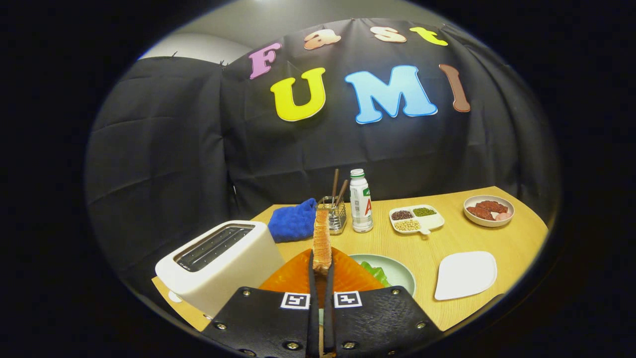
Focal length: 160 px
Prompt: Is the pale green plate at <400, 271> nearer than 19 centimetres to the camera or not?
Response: no

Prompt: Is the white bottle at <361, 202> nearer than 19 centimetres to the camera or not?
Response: no

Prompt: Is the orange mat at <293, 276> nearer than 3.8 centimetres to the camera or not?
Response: no

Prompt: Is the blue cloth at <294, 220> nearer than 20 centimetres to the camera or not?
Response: no

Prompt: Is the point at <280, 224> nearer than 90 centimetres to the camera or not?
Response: yes

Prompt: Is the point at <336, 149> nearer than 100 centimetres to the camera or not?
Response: yes

